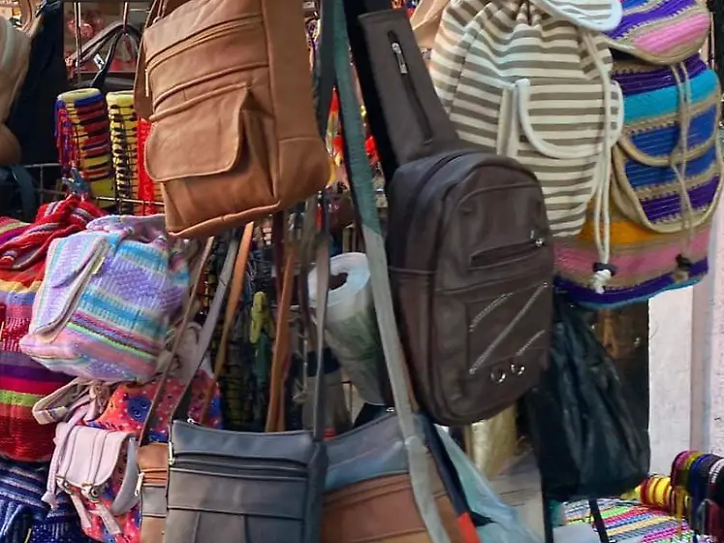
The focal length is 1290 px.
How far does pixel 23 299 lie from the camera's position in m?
2.56

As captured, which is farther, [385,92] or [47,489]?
[47,489]

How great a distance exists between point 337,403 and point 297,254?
1.03 ft

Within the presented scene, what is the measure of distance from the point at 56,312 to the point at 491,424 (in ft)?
2.66

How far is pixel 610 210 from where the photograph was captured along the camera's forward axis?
7.35 feet

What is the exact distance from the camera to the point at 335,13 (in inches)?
76.0

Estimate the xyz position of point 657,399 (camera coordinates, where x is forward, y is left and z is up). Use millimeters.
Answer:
(5539, -1192, -531)

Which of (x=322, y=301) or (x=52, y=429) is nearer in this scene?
(x=322, y=301)

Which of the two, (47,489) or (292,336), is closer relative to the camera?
(292,336)

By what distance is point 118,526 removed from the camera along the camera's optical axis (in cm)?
238

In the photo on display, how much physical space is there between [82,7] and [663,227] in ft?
6.42

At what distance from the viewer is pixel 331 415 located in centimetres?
219

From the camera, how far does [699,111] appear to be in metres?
2.32

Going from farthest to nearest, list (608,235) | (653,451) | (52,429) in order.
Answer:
1. (653,451)
2. (52,429)
3. (608,235)

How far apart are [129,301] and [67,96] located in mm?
862

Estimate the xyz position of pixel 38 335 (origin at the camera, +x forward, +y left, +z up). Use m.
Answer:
(2.29, 0.59, -0.11)

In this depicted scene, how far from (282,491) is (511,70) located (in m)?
0.75

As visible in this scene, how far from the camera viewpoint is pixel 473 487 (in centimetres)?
225

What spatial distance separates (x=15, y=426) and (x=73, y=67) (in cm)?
104

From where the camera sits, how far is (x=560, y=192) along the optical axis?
2137 mm

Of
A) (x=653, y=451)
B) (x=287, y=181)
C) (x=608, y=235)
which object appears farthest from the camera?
(x=653, y=451)

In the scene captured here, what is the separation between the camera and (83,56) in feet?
10.4

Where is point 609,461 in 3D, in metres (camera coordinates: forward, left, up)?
(2.32, -0.42, -0.33)
